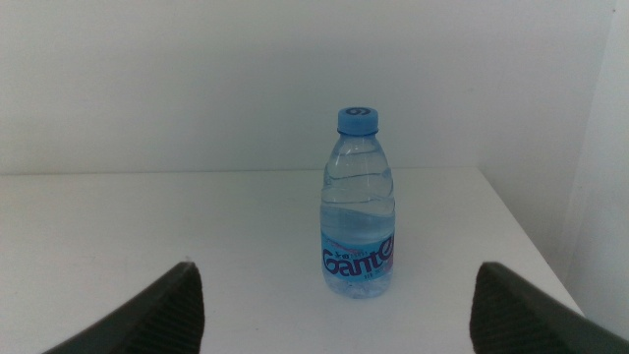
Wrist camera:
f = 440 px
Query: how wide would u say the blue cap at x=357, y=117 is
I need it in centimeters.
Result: 3.0
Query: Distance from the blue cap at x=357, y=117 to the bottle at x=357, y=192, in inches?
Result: 2.4
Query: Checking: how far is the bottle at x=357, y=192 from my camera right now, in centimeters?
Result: 35.4
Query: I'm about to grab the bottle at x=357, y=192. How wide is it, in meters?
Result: 0.061
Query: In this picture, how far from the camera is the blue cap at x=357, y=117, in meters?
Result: 0.337
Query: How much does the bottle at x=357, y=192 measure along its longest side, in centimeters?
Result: 16.3
